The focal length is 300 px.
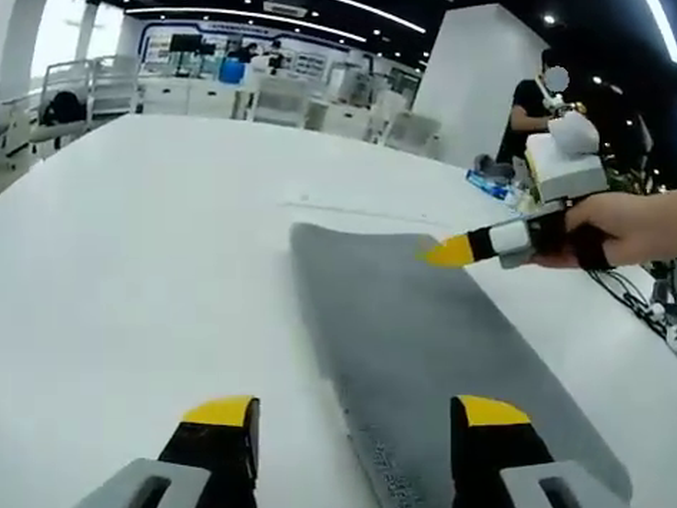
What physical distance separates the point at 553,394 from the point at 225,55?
6263 millimetres

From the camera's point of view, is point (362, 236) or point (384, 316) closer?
point (384, 316)

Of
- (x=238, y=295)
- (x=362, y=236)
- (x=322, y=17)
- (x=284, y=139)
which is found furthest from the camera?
(x=322, y=17)

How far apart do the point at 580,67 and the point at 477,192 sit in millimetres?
4146

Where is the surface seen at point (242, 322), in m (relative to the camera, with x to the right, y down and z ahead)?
(-0.066, 0.046, 0.197)

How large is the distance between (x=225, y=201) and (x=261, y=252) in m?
0.116

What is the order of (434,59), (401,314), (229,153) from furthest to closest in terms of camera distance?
(434,59), (229,153), (401,314)

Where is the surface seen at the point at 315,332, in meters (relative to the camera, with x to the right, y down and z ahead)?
(-0.016, 0.054, 0.206)

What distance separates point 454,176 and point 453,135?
242.7cm

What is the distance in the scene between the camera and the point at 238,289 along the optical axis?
22.4cm

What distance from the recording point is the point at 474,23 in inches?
104.08

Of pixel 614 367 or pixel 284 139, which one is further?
pixel 284 139

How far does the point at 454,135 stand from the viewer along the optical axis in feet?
9.590

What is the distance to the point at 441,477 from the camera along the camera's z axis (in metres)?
0.126

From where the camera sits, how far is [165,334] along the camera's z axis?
168 mm

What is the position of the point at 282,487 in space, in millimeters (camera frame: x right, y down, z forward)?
(-29, 108, 110)

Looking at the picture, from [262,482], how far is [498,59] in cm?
376.1

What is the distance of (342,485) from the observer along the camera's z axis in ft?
0.382

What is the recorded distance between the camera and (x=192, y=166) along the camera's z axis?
1.387 ft

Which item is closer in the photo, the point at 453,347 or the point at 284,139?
the point at 453,347

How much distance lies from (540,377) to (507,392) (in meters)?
0.055

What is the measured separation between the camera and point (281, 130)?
0.800 meters

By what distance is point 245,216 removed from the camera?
0.326m
